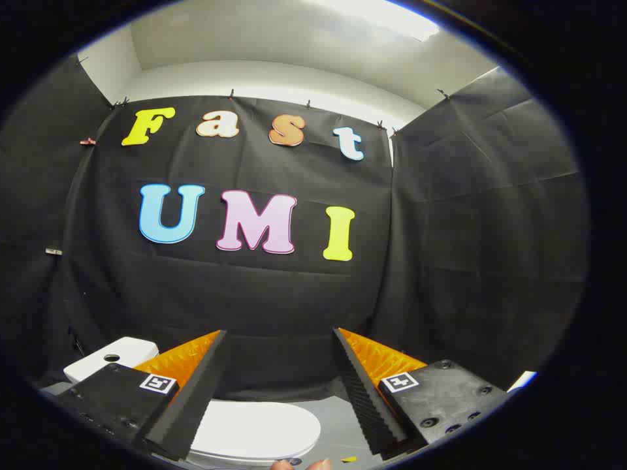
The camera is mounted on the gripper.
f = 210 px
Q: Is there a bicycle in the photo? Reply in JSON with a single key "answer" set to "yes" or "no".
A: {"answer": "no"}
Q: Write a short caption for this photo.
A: Gripper facing colourful letters on black cloth
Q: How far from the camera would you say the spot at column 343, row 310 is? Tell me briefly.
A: Approximately 101.4 cm.
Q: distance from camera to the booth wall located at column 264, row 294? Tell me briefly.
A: Maybe 87.4 cm.
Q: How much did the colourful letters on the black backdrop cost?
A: The photo doesn't show what the letters cost, so I can't tell.
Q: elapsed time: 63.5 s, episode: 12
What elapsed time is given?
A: 63.5 s
